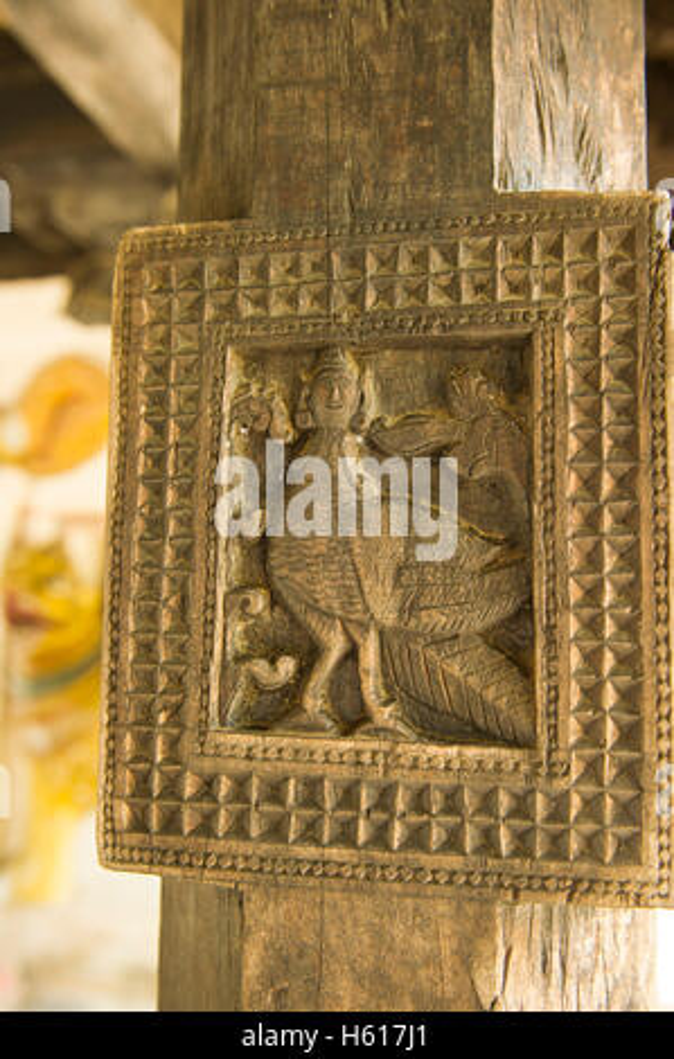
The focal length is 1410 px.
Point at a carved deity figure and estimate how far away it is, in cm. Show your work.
Pixel: (406, 598)
Opposite edges: (348, 350), (433, 733)
Size in the image = sqrt((433 - 348)^2 + (733 - 350)^2) = 392 px
Physical size ≈ 19.0 cm
Distance from the camera = focal length * physical size / size in the image = 1410 * 19.0 / 392 = 68.3 cm
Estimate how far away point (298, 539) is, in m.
0.696
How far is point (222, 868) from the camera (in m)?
0.681
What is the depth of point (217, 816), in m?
0.685
